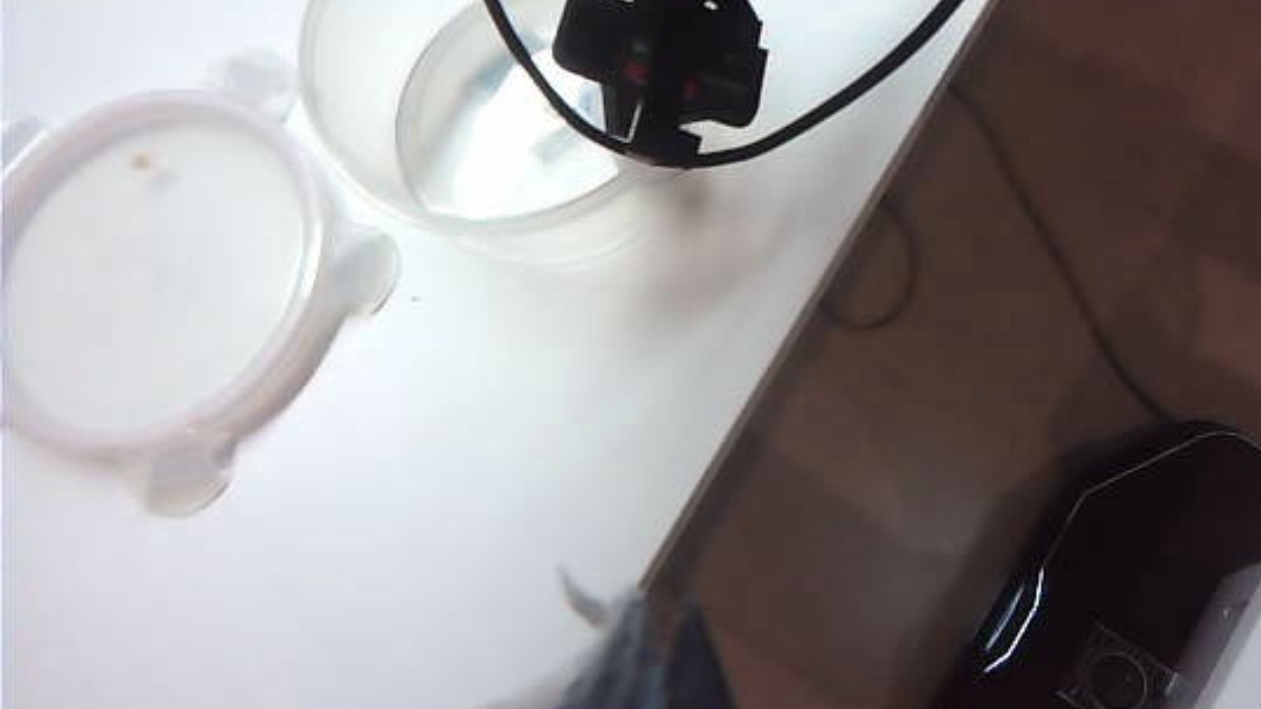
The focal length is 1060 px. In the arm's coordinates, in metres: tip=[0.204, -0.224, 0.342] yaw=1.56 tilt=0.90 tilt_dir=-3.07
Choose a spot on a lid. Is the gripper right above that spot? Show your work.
Lid: at (155, 277)
Spot straight below the gripper: (849, 655)
Offset right in the picture: about -0.281 m
Offset up in the picture: about 0.140 m
Picture right, in the arm's axes = (cos(yaw), sin(yaw)) = (cos(1.56), sin(1.56)) = (0.011, 1.000)
Picture up, in the arm's axes = (-sin(yaw), cos(yaw)) = (-1.000, 0.011)
Move = offset right * picture right + offset up * picture up = -0.281 * (0.011, 1.000) + 0.140 * (-1.000, 0.011) = (-0.143, -0.279) m
Goal = tip + move = (0.204, -0.224) + (-0.143, -0.279) = (0.061, -0.503) m
Length of the move = sqrt((-0.143)^2 + (-0.279)^2) = 0.314 m
Lined up (within 0.02 m)? 0.314 >= 0.02, so no
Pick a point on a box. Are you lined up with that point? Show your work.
Box: at (478, 139)
Spot straight below the gripper: (849, 655)
Offset right in the picture: about -0.148 m
Offset up in the picture: about 0.203 m
Picture right, in the arm's axes = (cos(yaw), sin(yaw)) = (cos(1.56), sin(1.56)) = (0.011, 1.000)
Picture up, in the arm's axes = (-sin(yaw), cos(yaw)) = (-1.000, 0.011)
Move = offset right * picture right + offset up * picture up = -0.148 * (0.011, 1.000) + 0.203 * (-1.000, 0.011) = (-0.205, -0.146) m
Goal = tip + move = (0.204, -0.224) + (-0.205, -0.146) = (-0.001, -0.370) m
Length of the move = sqrt((-0.205)^2 + (-0.146)^2) = 0.252 m
Lined up (within 0.02 m)? 0.252 >= 0.02, so no
